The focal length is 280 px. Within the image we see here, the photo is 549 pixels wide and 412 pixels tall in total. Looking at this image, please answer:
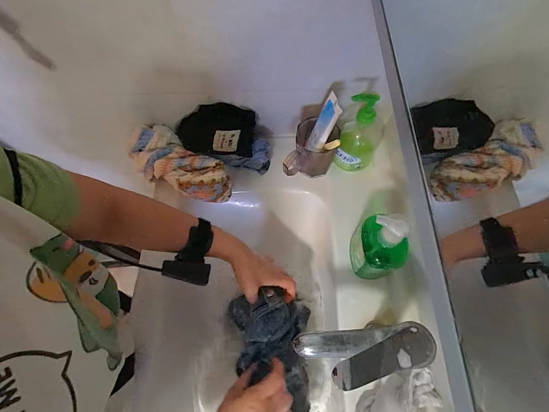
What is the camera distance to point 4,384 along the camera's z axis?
0.191 m

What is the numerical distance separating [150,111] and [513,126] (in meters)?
0.675

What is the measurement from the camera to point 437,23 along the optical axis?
0.388 m

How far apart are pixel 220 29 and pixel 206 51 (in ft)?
0.153

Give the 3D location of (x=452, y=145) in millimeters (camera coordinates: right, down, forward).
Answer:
(318, -108, 503)

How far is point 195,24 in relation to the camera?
39.3 cm

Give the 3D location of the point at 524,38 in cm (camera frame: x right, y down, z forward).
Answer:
(35.7, -23.8, 40.2)

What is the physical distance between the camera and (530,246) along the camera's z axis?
1.325 feet

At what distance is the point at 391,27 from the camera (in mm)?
394

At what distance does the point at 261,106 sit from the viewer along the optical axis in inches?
20.83

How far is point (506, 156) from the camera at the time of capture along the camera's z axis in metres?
0.501

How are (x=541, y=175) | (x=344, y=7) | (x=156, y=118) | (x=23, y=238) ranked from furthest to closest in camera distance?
(x=541, y=175) → (x=156, y=118) → (x=344, y=7) → (x=23, y=238)

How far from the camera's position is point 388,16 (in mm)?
379

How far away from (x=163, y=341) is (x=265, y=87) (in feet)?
1.661

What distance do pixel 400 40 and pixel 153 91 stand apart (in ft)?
1.353

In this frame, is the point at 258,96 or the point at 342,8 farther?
the point at 258,96

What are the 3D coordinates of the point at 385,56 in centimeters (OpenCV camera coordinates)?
(17.1, -23.0, 43.3)

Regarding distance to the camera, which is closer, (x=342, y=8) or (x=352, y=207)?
(x=342, y=8)

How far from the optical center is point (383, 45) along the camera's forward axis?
41.8 cm

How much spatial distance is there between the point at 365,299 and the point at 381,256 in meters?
0.122

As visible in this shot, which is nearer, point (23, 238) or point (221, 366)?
point (23, 238)

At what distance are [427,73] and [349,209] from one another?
26.6 centimetres

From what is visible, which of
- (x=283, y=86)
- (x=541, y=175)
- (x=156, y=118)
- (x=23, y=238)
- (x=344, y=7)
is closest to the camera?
(x=23, y=238)
